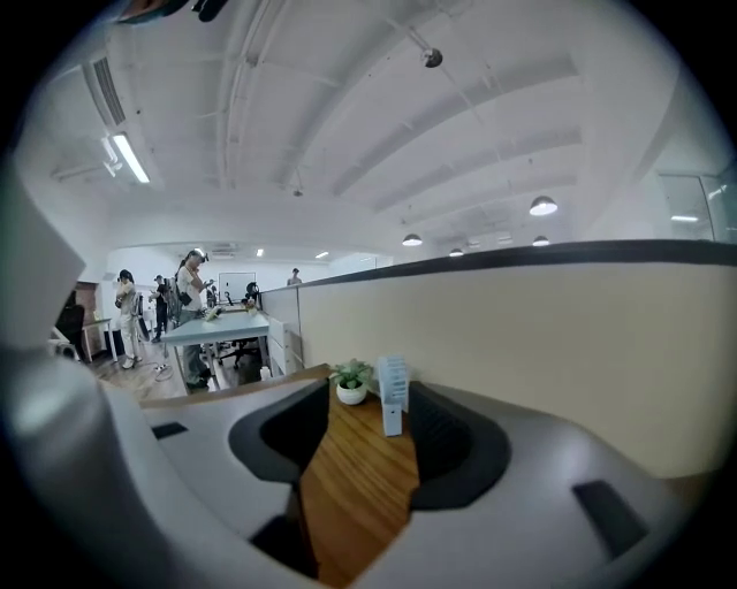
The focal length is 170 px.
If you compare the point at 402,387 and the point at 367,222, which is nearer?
the point at 402,387

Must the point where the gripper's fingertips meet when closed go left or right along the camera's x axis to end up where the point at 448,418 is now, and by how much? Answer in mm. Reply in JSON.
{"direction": "right", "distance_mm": 38}

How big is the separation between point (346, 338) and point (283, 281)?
5399 millimetres

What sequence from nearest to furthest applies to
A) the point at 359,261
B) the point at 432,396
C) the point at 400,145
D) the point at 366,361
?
the point at 432,396
the point at 366,361
the point at 400,145
the point at 359,261

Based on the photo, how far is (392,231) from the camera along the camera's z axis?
16.745 feet

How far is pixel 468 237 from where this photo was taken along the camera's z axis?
496.2cm

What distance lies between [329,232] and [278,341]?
404.3 cm

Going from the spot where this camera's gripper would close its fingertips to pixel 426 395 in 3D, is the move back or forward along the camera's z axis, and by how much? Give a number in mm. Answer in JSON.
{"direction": "back", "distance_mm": 30}

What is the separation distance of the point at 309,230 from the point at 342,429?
448.2 cm

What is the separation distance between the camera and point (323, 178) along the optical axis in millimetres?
3471

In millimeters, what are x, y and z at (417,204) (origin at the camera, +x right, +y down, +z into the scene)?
(1239, -2483, 4270)

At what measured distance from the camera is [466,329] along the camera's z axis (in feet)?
0.682

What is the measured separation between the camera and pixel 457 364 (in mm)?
217

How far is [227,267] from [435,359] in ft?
20.663

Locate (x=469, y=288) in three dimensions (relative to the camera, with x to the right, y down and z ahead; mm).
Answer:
(125, -10, 204)

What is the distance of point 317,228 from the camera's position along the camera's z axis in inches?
162.24

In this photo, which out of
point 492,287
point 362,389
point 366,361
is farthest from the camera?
point 366,361

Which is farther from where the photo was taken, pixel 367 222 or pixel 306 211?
pixel 367 222

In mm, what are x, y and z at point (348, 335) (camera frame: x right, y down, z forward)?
(-58, 99, 428)

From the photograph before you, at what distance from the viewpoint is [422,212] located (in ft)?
14.927

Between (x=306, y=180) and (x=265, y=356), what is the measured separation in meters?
3.750

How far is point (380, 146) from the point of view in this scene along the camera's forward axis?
270.7 centimetres

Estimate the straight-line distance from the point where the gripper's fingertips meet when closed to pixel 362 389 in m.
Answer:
0.256

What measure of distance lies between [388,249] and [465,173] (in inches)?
113.05

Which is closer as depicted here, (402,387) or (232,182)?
(402,387)

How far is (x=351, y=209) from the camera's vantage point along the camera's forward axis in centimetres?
448.1

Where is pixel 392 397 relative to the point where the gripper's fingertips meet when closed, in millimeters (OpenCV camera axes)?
(37, 95, 125)
